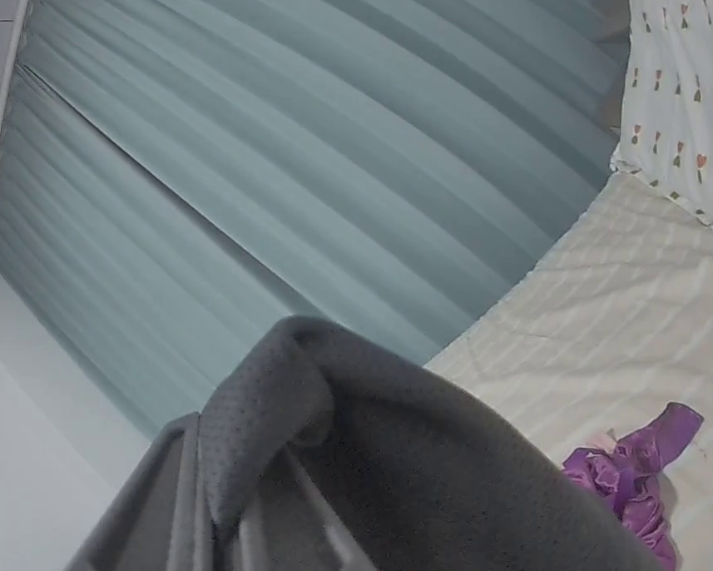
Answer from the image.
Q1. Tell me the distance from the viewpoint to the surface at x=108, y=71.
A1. 159.3 centimetres

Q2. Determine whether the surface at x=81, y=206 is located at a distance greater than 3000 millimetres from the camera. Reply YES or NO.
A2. NO

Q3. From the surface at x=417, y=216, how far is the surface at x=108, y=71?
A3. 152.5 centimetres

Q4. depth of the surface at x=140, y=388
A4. 253.5 centimetres

